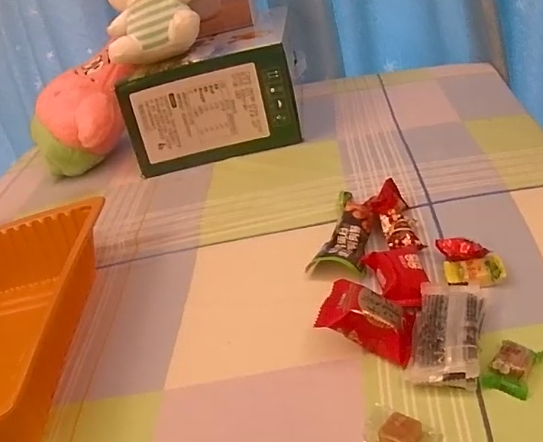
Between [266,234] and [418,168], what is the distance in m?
0.172

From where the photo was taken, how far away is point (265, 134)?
679 millimetres

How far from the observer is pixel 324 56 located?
0.894 metres

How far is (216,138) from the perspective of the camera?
0.682 meters

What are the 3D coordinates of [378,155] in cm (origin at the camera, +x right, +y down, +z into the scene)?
(11.4, -7.2, 61.7)

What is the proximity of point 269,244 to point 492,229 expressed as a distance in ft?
0.650

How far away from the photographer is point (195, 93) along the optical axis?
0.657 m

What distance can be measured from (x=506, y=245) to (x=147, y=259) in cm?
33.4

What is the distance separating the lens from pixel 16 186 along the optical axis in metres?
0.838

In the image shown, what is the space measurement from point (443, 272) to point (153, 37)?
436 millimetres

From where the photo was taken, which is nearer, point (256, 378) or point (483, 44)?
point (256, 378)

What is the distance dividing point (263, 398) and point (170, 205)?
31.0cm

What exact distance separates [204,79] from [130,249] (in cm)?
21.1

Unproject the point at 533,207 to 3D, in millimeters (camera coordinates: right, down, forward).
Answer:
(232, -18, 476)

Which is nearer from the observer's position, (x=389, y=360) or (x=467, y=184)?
(x=389, y=360)

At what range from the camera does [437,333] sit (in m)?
0.351

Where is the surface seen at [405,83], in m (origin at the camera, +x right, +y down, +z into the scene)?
(0.184, -0.203, 0.800)

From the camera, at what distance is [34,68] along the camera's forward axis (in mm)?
1169

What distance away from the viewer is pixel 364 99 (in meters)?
0.772

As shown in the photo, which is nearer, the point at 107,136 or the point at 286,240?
the point at 286,240

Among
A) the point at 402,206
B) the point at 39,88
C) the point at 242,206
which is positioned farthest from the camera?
the point at 39,88

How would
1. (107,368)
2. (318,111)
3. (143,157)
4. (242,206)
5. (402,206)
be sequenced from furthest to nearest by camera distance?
(318,111)
(143,157)
(242,206)
(402,206)
(107,368)

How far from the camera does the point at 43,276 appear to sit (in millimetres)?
573
